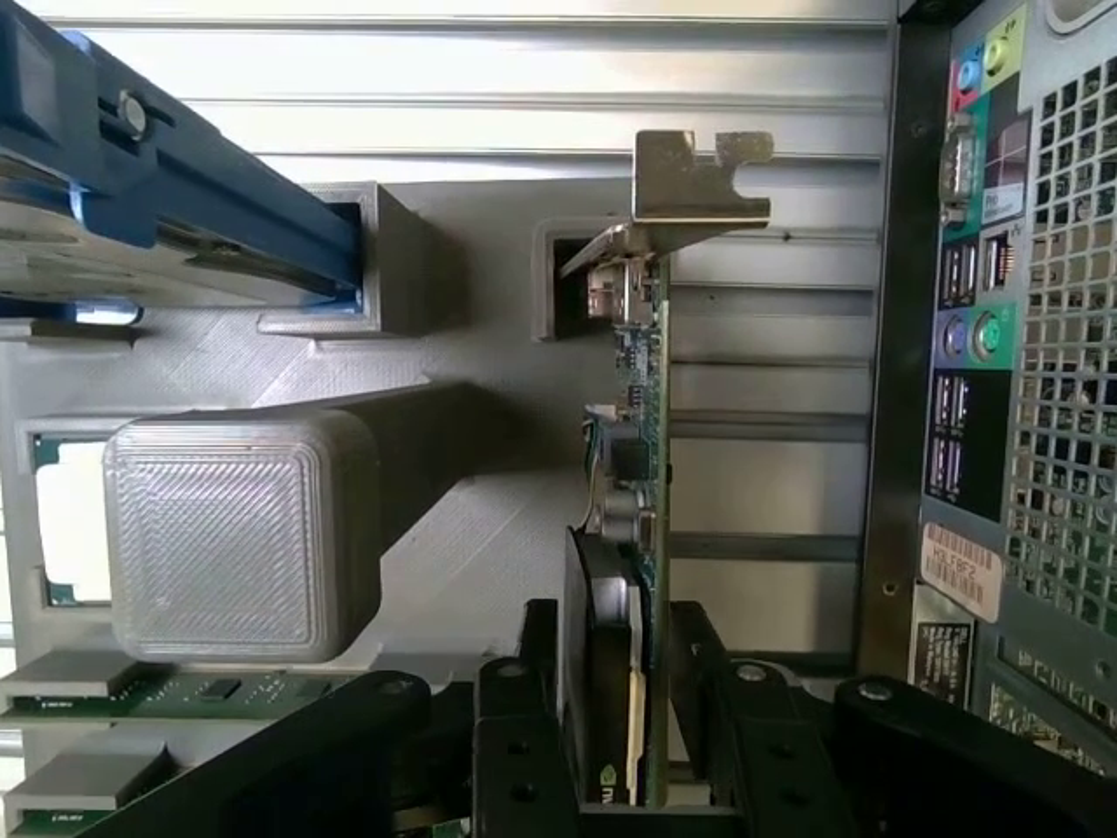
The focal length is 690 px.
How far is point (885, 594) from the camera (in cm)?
20.5
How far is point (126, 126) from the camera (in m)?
0.089
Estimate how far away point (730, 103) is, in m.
0.211
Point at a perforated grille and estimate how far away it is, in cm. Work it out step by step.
Location: (1065, 458)
Endpoints: (1062, 89), (1062, 608)
Size in pixels = 608 − 89 = 519 px
Real size ≈ 11.0 cm
Distance = focal length × real size / size in pixels = 690 × 11.0 / 519 = 14.6 cm
